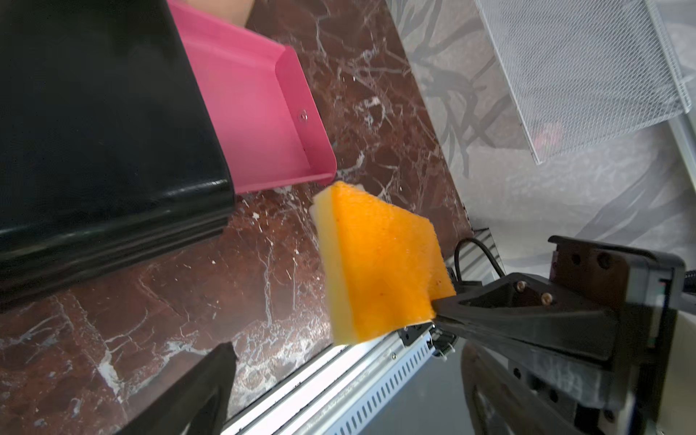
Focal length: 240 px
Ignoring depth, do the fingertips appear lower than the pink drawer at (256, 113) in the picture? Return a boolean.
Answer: True.
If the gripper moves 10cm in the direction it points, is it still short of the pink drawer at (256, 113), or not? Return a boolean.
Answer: true
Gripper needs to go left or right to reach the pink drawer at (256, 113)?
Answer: The pink drawer at (256, 113)? left.
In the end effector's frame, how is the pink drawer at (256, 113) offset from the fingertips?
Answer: It's 10.7cm left, 6.0cm up and 24.9cm forward in the gripper's frame.
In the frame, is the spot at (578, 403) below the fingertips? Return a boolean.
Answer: True.
